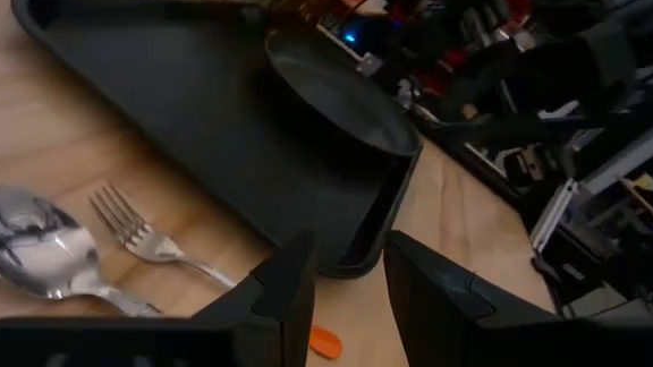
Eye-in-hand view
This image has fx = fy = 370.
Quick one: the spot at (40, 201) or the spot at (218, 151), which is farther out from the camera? The spot at (218, 151).
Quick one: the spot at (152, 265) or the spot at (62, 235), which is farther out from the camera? The spot at (152, 265).
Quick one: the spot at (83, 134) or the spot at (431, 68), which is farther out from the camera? The spot at (431, 68).
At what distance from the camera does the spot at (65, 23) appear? 12.5 in.
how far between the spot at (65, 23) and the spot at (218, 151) 6.9 in.
